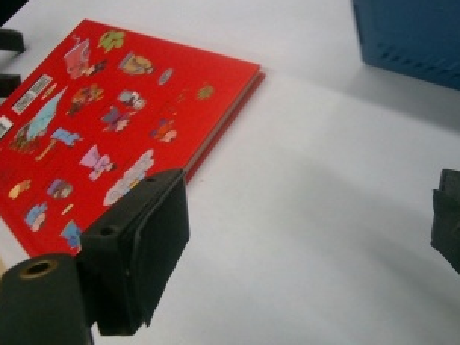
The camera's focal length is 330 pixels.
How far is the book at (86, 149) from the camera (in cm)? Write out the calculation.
Real span: about 17.7 cm
Endpoints: (9, 227), (189, 47)
Span in pixels = sqrt((189 - 9)^2 + (227 - 47)^2) = 255 px
Depth = focal length * real span / span in pixels = 330 * 17.7 / 255 = 22.9 cm
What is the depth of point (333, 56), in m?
0.204
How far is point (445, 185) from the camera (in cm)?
8.7
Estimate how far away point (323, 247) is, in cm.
15.2
